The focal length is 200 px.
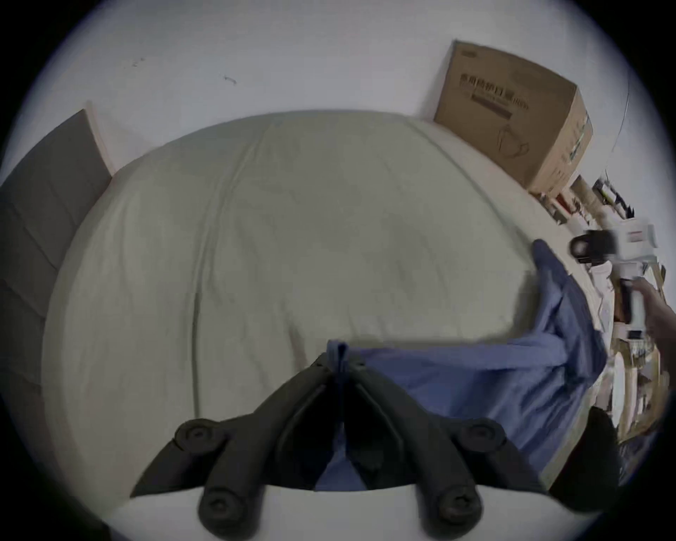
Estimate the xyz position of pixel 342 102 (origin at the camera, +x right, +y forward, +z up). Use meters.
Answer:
(0.017, 0.615, 0.675)

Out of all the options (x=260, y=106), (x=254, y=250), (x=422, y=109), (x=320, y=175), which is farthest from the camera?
(x=422, y=109)

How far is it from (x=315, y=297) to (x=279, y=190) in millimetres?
178

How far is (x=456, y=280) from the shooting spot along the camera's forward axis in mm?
209

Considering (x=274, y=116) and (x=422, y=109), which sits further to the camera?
(x=422, y=109)

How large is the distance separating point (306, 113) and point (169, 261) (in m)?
0.664

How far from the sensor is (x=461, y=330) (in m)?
0.176

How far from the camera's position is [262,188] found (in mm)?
273

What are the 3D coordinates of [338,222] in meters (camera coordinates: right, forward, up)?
(0.000, 0.242, 0.061)

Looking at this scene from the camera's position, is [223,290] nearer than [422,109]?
Yes

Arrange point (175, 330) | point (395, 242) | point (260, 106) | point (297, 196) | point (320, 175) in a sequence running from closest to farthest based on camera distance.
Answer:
1. point (175, 330)
2. point (395, 242)
3. point (297, 196)
4. point (320, 175)
5. point (260, 106)

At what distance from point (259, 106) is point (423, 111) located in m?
0.747

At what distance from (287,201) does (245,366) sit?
8.18 inches

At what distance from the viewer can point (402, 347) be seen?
16.5 centimetres

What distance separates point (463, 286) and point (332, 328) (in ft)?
0.520

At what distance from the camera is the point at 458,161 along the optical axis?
430 mm

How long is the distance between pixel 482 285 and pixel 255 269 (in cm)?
26.7

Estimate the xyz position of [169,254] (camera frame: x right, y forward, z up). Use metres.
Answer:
(-0.216, 0.196, 0.022)

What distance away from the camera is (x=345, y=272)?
202 mm

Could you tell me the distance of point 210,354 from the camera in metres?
0.144

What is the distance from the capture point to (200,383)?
129mm

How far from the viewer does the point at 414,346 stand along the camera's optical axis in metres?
0.166

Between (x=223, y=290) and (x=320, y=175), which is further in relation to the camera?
(x=320, y=175)
